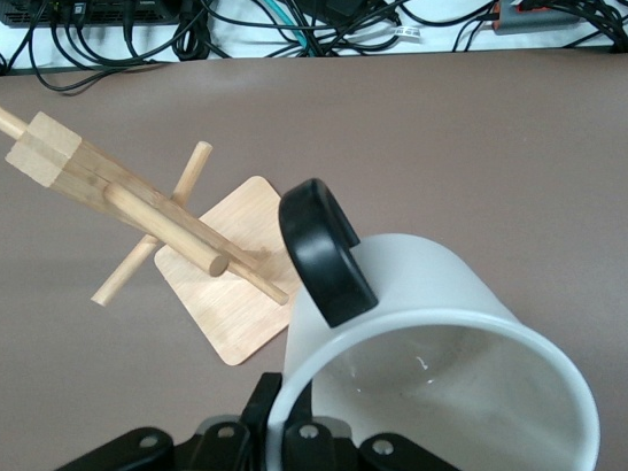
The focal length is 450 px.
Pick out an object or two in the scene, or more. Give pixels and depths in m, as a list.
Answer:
- wooden rack [156, 223]: 0.184 m

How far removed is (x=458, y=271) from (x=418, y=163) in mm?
385

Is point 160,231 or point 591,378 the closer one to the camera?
point 160,231

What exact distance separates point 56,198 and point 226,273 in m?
0.243

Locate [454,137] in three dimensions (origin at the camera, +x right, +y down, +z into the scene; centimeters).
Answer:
(16.0, -11.2, 51.2)

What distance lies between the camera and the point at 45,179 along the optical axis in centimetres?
17.6

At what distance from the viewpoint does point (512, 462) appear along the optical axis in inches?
5.83

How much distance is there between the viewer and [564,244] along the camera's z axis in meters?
0.475

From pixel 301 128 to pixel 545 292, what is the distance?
326 mm

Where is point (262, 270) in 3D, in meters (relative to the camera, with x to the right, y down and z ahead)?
(-0.057, 0.039, 0.490)

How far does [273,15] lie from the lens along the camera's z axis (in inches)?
22.52

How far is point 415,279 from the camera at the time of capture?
0.128 m

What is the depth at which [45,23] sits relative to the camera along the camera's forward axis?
58.1 cm

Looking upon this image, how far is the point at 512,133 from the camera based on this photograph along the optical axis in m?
0.507

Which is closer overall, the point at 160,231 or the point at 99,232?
the point at 160,231

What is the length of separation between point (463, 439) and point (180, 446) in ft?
0.359

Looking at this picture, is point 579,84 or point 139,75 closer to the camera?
point 579,84

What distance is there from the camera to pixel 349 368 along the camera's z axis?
20.5cm
